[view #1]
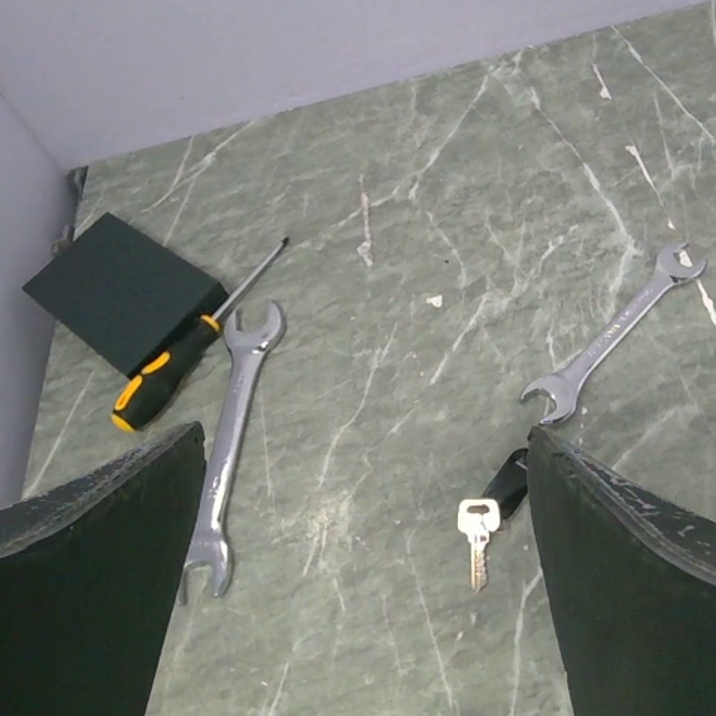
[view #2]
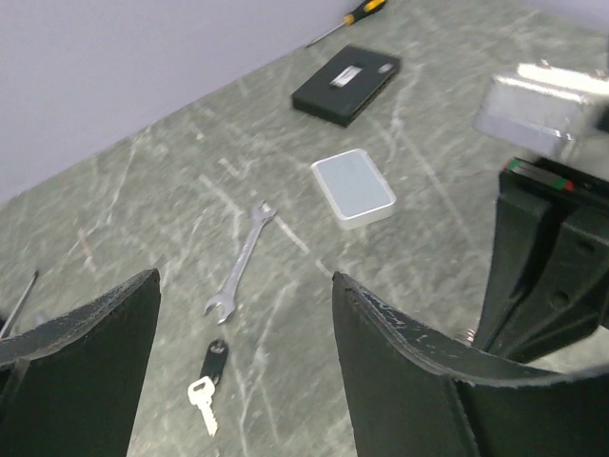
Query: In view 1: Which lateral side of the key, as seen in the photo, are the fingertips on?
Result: Left.
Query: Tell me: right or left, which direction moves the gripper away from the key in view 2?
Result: Right.
